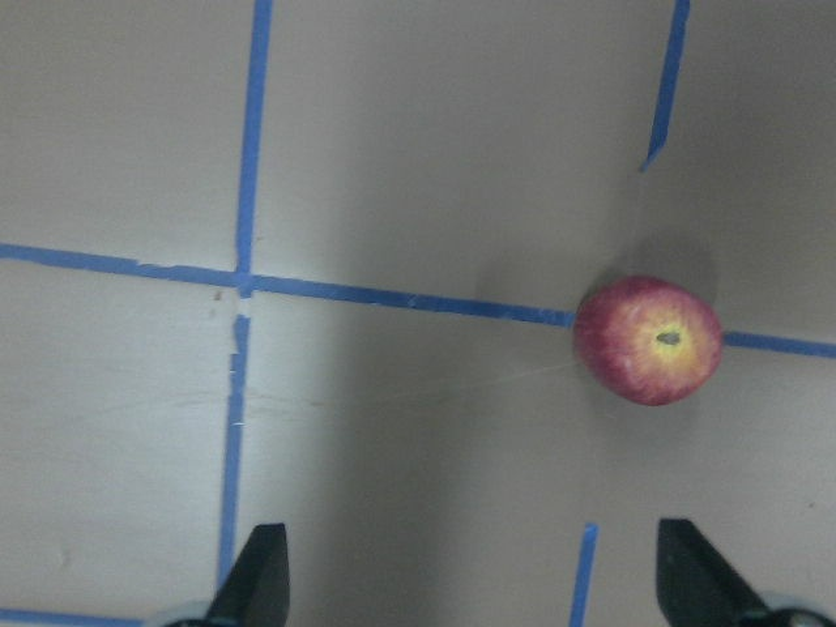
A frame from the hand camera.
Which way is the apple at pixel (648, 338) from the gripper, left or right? right
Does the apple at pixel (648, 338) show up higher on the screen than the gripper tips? yes
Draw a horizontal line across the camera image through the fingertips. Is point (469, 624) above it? no
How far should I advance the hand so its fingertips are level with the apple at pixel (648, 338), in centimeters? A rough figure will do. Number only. 17
